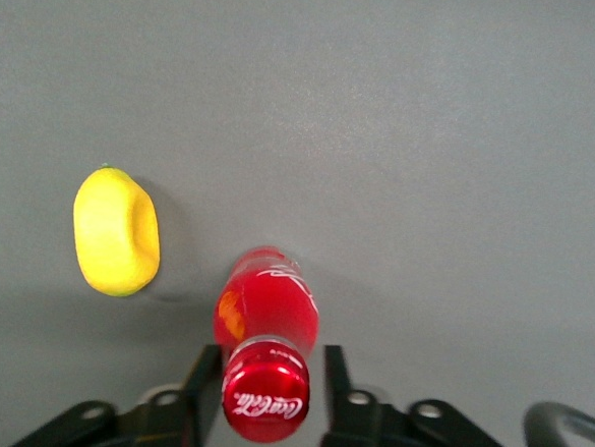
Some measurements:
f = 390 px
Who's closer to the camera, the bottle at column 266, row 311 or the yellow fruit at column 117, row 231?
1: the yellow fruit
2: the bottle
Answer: 2: the bottle
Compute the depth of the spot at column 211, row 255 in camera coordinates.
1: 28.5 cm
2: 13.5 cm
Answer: 1: 28.5 cm
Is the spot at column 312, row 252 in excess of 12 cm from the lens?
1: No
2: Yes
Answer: 2: Yes
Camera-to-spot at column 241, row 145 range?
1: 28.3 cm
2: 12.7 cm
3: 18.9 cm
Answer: 1: 28.3 cm
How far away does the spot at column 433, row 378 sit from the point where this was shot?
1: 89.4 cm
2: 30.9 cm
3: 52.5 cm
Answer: 2: 30.9 cm
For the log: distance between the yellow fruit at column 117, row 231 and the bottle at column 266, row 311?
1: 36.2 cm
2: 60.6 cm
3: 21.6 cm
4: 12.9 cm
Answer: 4: 12.9 cm
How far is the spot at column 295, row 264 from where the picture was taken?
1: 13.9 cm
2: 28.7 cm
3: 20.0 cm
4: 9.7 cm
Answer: 2: 28.7 cm
